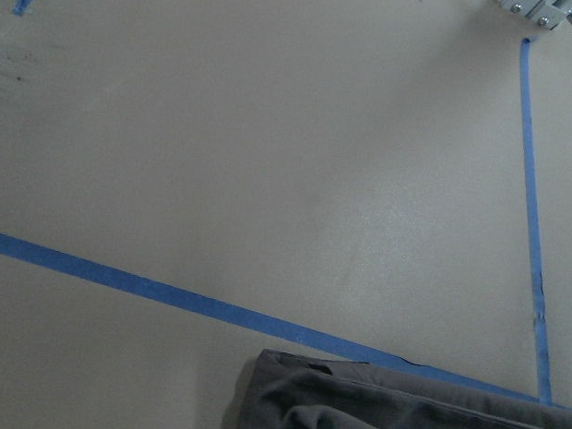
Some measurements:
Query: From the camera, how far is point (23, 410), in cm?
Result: Looking through the camera, point (23, 410) is about 19.6 centimeters away.
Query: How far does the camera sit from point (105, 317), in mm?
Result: The camera sees point (105, 317) at a depth of 221 millimeters.
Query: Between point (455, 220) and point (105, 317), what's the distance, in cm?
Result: Point (455, 220) and point (105, 317) are 24.0 centimeters apart.
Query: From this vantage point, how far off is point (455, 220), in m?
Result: From the viewpoint of this photo, point (455, 220) is 0.312 meters away.
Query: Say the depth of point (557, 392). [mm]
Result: Point (557, 392) lies at roughly 278 millimeters from the camera.
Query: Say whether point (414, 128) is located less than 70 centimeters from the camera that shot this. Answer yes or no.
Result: Yes.
